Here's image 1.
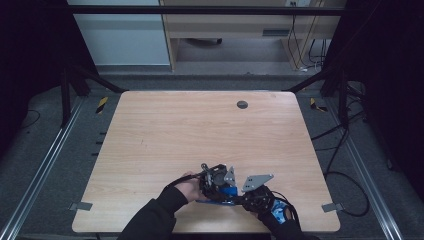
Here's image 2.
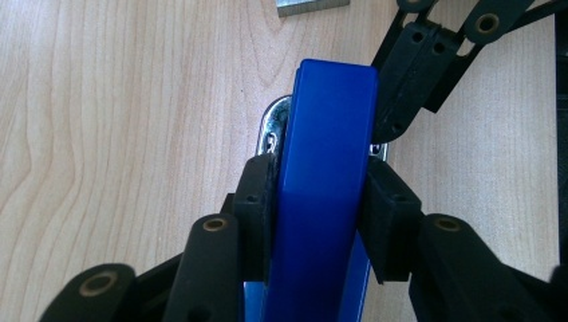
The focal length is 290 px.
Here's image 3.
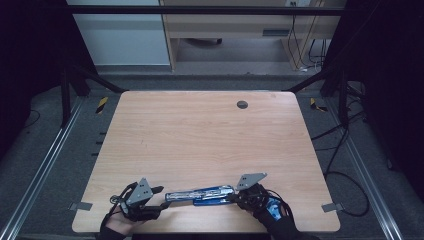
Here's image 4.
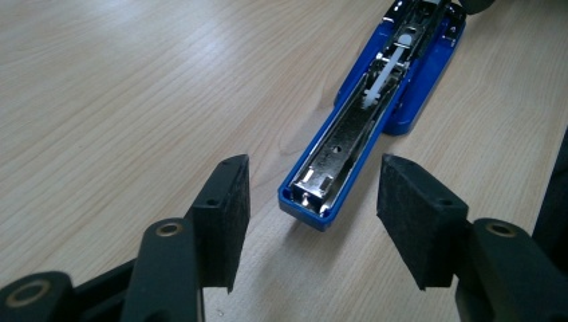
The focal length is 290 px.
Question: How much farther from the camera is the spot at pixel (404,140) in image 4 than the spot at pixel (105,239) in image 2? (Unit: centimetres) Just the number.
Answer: 3.5

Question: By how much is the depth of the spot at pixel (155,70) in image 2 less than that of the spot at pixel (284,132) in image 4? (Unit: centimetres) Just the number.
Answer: 3.2

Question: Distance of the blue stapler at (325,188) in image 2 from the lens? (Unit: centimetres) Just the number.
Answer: 7.2

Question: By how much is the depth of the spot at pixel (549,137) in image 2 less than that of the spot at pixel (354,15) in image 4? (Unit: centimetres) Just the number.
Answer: 11.4

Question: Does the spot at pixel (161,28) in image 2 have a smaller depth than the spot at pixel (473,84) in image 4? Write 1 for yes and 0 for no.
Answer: 1

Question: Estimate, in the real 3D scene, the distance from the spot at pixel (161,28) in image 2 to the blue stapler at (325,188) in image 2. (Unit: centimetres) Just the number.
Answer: 13.2

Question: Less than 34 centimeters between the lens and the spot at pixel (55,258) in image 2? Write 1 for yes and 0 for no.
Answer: 1

